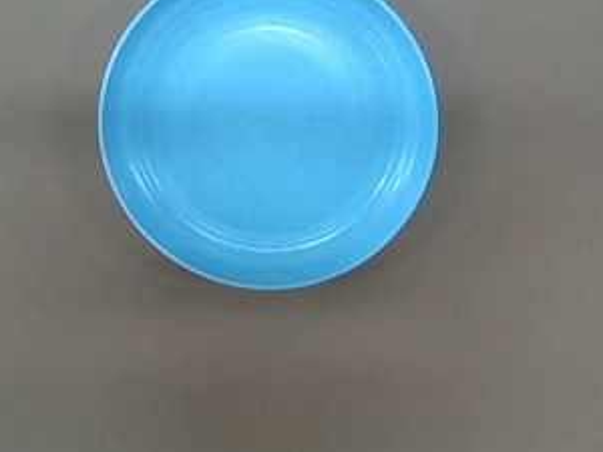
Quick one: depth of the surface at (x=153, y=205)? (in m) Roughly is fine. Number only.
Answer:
0.47
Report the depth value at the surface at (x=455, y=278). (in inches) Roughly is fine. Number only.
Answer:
20
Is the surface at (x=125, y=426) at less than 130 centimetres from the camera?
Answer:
yes
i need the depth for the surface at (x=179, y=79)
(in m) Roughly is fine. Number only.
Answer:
0.46
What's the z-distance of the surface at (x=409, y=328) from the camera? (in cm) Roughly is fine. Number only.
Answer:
53
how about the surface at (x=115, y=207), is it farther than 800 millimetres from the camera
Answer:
no
